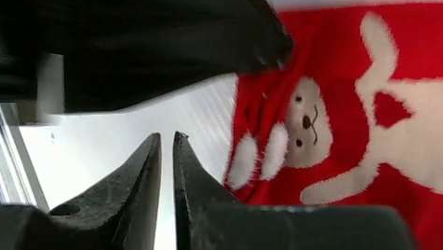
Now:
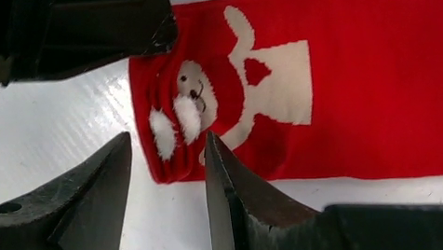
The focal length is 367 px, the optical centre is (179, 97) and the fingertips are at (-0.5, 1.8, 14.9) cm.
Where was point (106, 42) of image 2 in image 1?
[195, 62]
